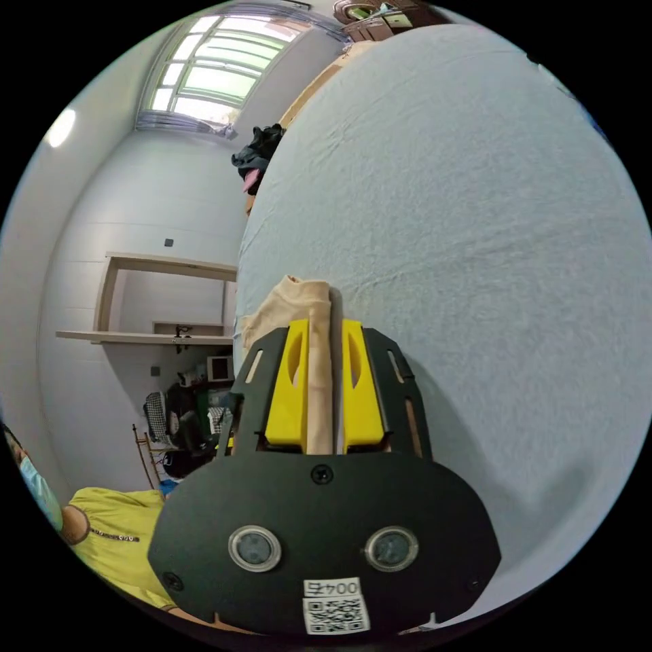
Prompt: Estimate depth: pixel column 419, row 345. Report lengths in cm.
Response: 13.1

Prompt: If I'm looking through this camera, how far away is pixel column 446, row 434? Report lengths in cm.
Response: 10.7

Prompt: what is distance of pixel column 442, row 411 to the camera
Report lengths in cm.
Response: 11.2

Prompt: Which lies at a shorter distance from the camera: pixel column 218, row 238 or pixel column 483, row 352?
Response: pixel column 483, row 352

